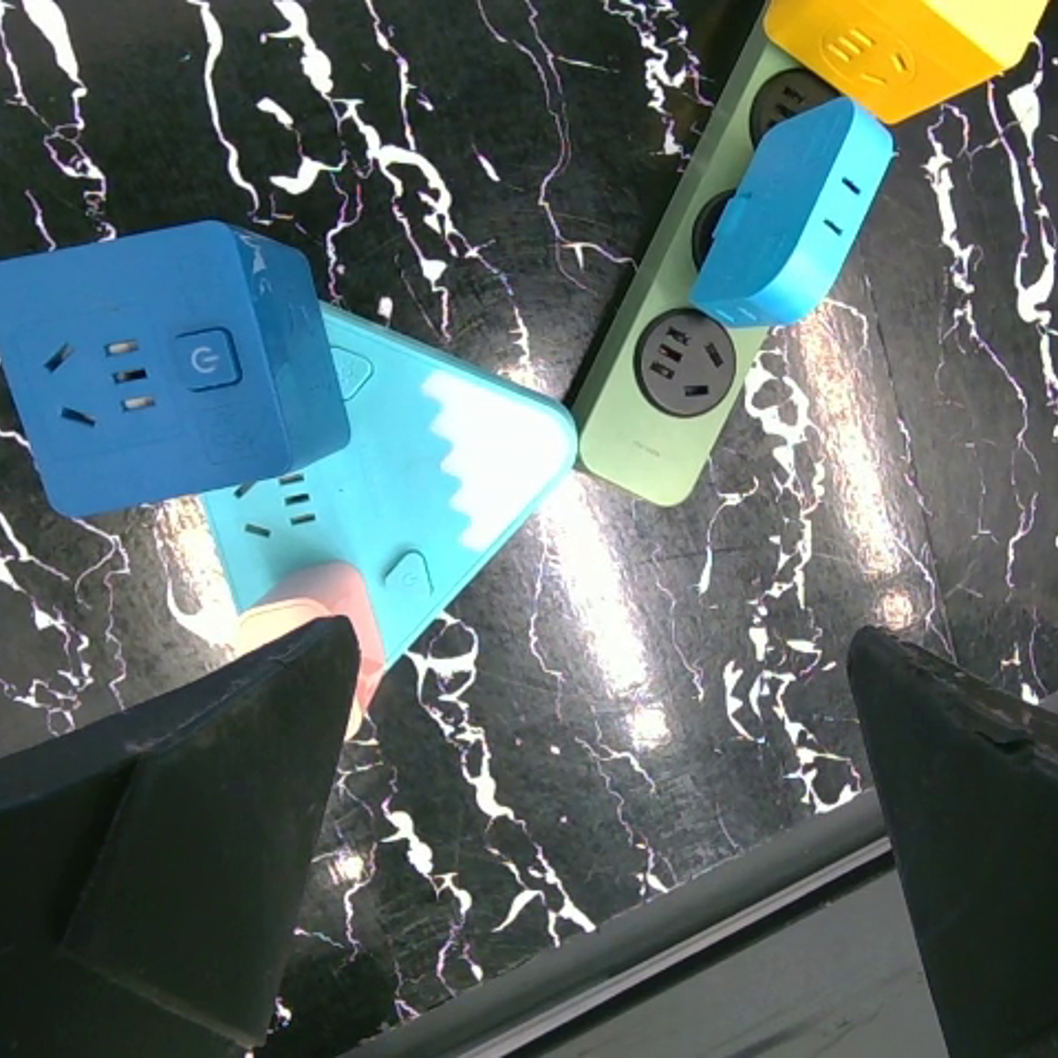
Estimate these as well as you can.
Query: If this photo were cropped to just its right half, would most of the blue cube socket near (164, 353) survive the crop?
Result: No.
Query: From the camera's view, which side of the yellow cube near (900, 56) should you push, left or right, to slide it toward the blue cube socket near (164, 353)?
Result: Right.
